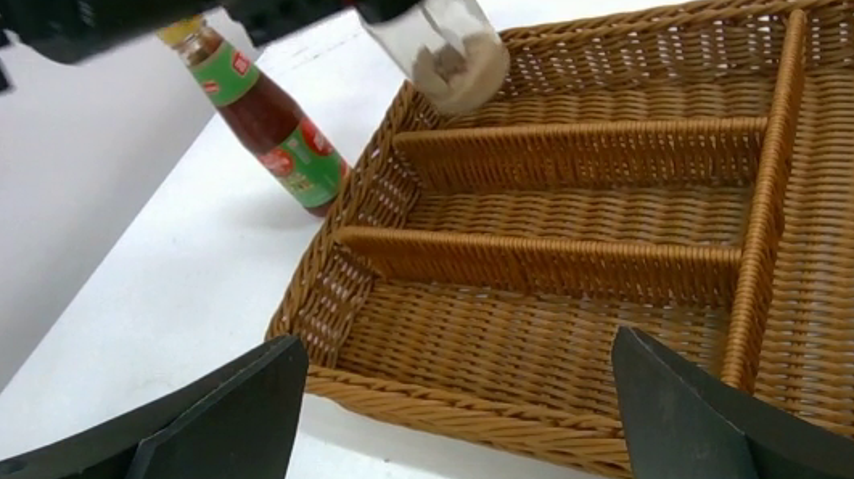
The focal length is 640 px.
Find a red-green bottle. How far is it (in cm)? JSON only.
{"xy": [256, 106], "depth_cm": 45.6}
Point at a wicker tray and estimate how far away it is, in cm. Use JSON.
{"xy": [628, 185], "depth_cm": 40.1}
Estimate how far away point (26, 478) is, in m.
0.069
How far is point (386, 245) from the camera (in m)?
0.398
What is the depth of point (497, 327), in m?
0.383
